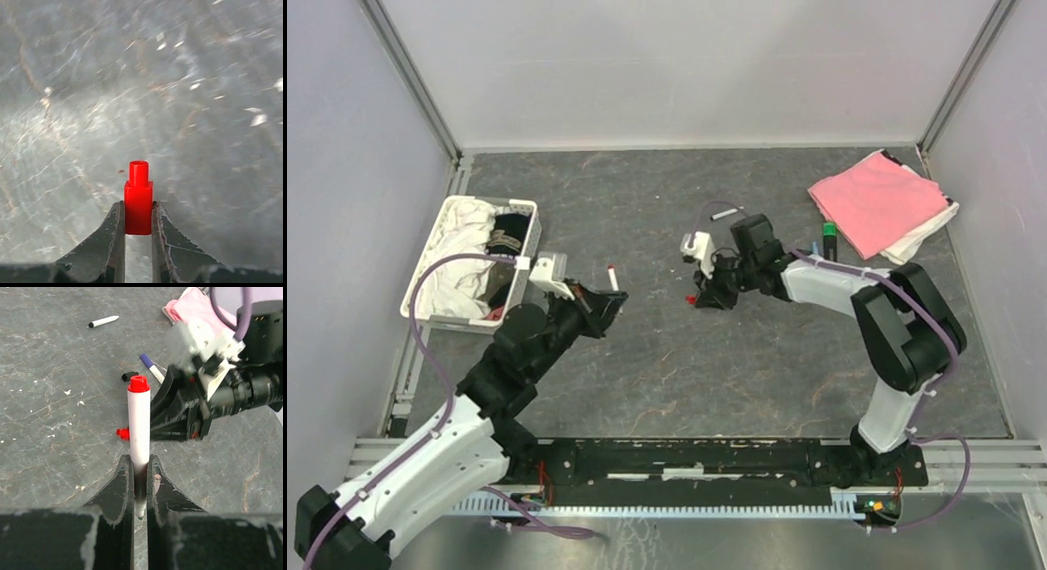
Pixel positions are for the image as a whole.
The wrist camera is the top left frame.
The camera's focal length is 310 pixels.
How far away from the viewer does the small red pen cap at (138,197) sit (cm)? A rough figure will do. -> 14 centimeters, roughly.
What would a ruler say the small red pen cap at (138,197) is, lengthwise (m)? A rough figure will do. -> Probably 0.03 meters.
